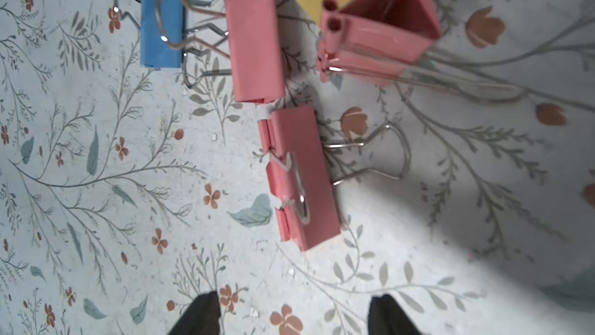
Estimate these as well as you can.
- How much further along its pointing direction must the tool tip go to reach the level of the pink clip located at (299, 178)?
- About 42 mm
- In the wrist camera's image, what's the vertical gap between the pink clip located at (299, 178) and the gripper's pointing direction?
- 14 mm up
